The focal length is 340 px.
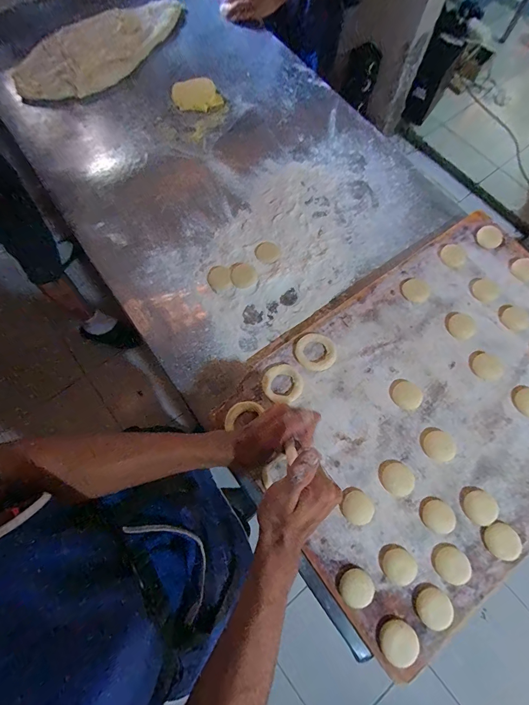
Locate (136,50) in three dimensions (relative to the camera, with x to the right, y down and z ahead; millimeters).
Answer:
(-302, -712, 798)

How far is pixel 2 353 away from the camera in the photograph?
416 millimetres

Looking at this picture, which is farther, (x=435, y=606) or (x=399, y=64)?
(x=399, y=64)

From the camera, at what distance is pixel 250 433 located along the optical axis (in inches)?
15.43

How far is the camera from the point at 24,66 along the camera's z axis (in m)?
0.77

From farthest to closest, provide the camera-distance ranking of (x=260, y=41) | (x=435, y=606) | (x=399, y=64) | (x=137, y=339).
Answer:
1. (x=399, y=64)
2. (x=260, y=41)
3. (x=137, y=339)
4. (x=435, y=606)

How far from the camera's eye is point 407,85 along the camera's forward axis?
1794mm

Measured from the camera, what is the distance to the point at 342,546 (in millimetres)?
447

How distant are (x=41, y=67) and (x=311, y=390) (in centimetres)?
95.5

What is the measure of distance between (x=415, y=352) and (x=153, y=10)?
103.0 cm

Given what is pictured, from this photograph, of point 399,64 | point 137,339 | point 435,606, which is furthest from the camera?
point 399,64

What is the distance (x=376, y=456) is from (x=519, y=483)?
0.663ft

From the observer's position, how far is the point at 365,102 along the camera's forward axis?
178.6cm

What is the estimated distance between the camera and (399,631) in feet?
1.34

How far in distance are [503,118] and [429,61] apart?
691 mm

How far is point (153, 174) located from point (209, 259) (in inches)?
9.43

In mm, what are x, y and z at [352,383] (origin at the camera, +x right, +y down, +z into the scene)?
(135, 48, 522)

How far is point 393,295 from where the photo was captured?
575mm

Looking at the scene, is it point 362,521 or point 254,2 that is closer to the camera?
point 362,521

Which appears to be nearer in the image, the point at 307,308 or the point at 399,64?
the point at 307,308

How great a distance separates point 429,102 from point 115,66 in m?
1.88

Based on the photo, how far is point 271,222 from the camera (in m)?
0.64

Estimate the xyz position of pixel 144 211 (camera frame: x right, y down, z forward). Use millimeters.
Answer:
(-232, -273, 658)
